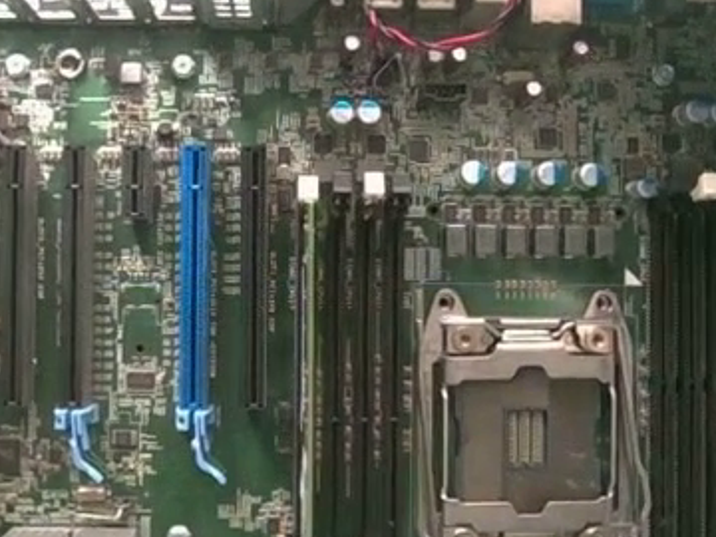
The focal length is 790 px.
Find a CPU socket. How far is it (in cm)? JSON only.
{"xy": [526, 428], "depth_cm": 27.5}
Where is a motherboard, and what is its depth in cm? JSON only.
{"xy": [225, 295], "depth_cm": 27.8}
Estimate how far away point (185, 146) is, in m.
0.271
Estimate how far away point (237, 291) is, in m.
0.278
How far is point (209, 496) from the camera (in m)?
0.276
